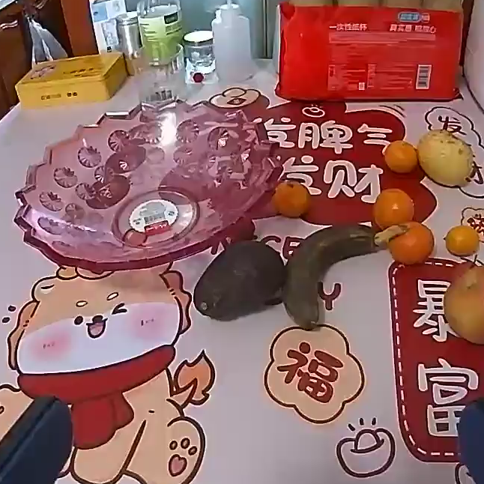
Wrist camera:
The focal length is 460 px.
If this camera image were flipped horizontally twice, which side of the red apple would the dark avocado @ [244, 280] be on: right or left? left
For an observer opposite the camera and looking at it, does the red apple appear to the left of the dark avocado? yes
